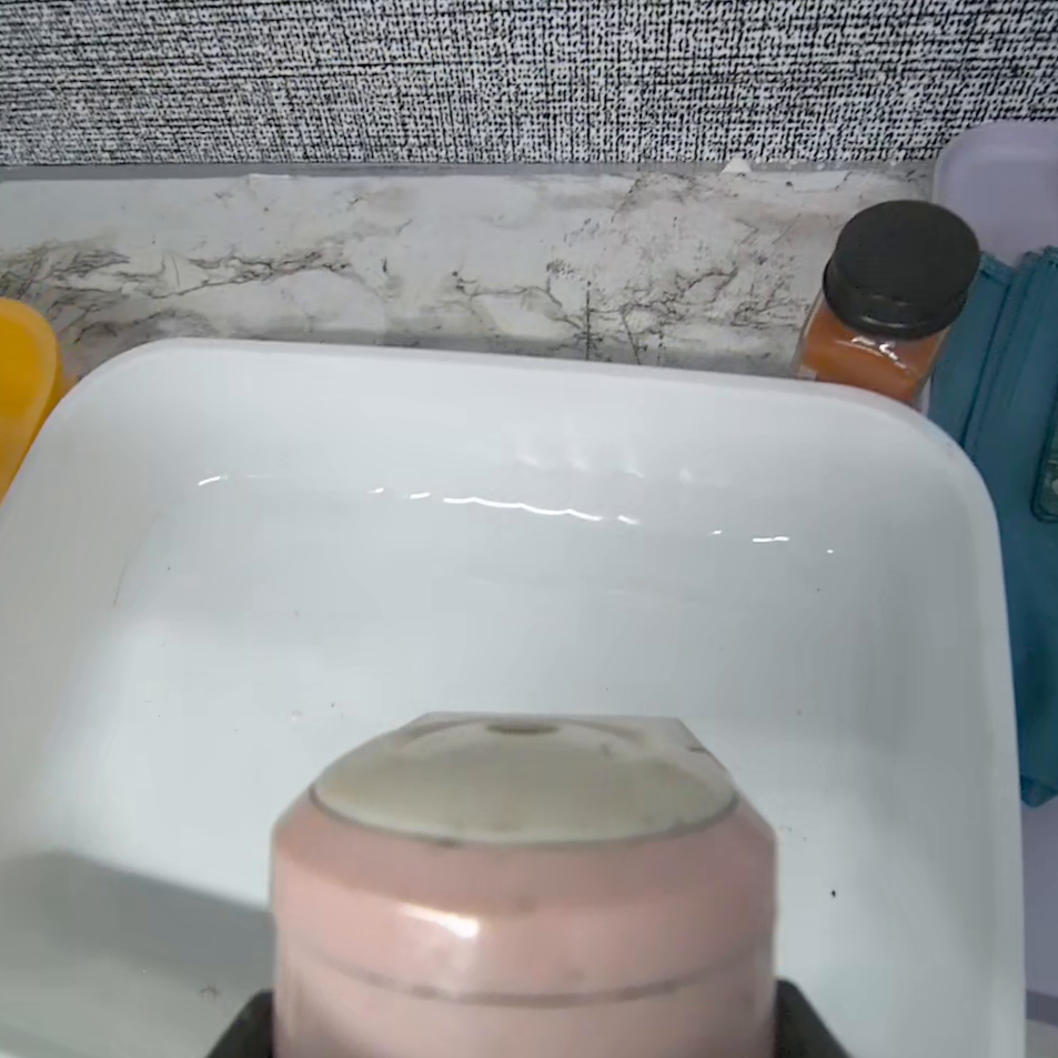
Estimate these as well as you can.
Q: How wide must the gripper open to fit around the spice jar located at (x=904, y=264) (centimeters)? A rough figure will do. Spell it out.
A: four centimetres
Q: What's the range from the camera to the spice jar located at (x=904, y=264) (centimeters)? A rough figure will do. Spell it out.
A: twenty-three centimetres
